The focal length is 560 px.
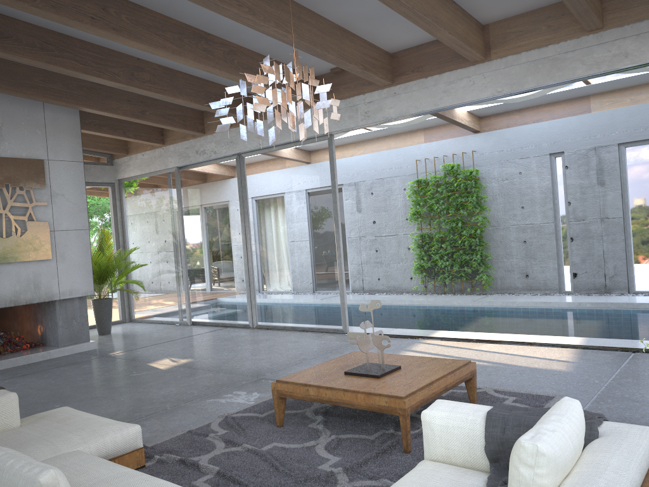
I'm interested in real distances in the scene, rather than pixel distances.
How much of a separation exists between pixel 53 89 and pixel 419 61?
181 inches

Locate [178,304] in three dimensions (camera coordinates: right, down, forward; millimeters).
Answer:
(-2564, 1074, 9866)

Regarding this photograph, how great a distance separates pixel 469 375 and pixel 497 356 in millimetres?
1769

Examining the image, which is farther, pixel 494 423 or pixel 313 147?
pixel 313 147

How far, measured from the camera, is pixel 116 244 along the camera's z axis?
422 inches

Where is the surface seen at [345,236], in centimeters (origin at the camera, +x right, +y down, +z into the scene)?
(47, -17, 1285)

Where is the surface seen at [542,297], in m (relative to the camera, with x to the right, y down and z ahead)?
(3.73, 0.93, 9.63)

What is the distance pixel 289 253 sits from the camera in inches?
326

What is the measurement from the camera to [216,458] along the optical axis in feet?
11.7

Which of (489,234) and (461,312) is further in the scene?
(489,234)

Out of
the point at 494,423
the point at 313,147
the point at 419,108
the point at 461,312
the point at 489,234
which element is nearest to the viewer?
the point at 494,423

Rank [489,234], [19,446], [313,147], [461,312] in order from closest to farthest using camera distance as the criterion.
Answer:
1. [19,446]
2. [313,147]
3. [461,312]
4. [489,234]

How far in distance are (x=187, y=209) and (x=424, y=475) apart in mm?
7970

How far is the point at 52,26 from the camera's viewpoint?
5.87 metres

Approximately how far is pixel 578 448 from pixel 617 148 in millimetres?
8591

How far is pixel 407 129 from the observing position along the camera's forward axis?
454 inches

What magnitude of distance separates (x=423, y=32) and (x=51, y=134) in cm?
513

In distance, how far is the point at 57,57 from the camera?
5.99 metres

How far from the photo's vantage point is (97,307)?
30.4 ft

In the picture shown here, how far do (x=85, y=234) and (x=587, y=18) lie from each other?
6.77 m

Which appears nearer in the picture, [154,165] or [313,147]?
[313,147]

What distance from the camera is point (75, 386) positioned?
5.83 m

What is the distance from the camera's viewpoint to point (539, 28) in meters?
5.76
